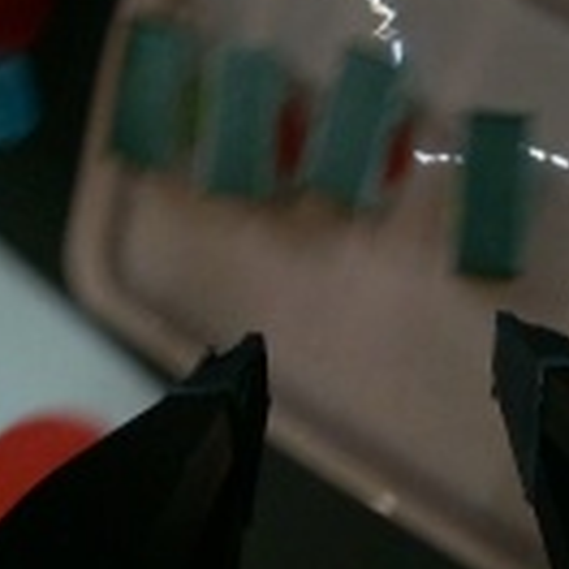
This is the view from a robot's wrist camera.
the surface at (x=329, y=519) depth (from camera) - 9.6 in
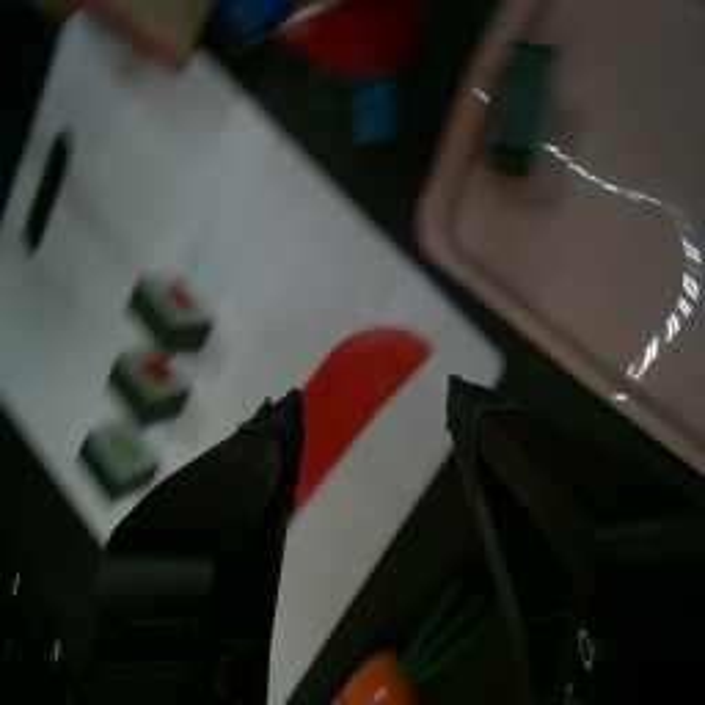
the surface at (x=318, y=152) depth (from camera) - 10.3 in
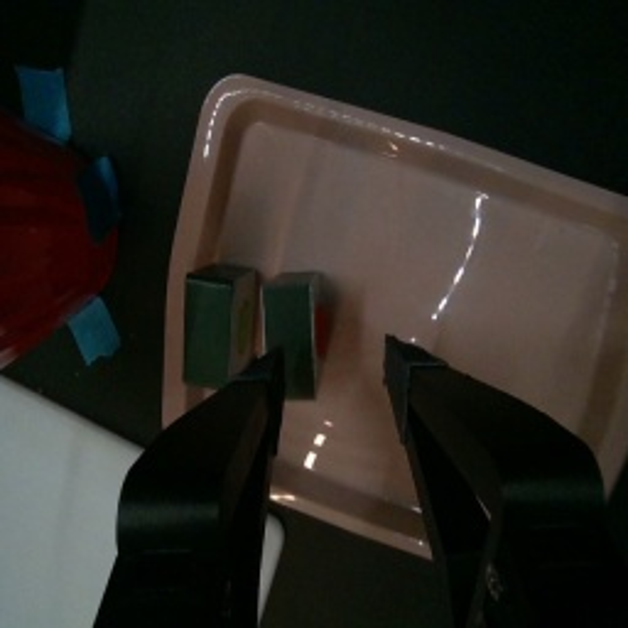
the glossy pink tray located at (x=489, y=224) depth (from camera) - 6.9 in
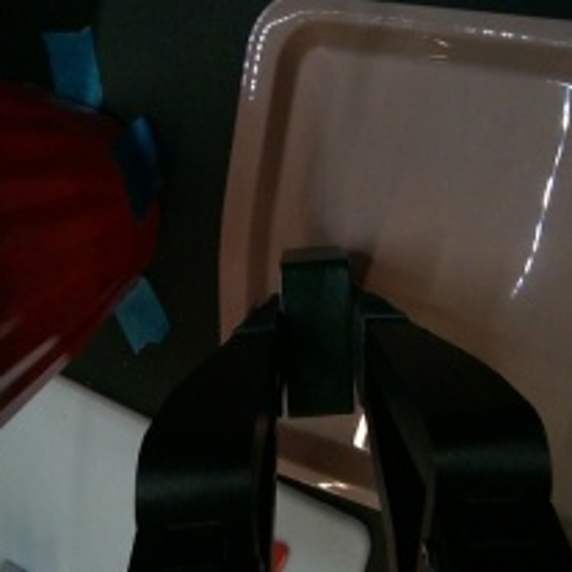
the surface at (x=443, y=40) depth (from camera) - 5.8 in
